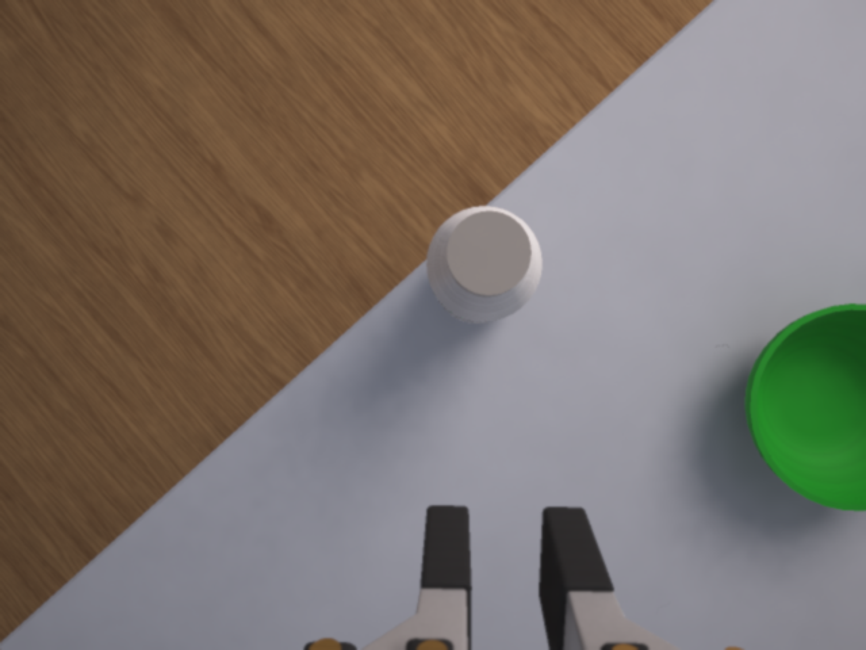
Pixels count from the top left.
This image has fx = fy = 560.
<question>to reach the bowl at [813, 405] do the jaws go right?</question>
<answer>yes</answer>
<question>how far away is the spot at [219, 603] from the camera in this shot
Answer in m. No need to be exact.</question>
<answer>about 0.32 metres</answer>
<question>Test item: indicate whether the spot at [219, 603] is located left or right of the gripper.</question>
<answer>left</answer>
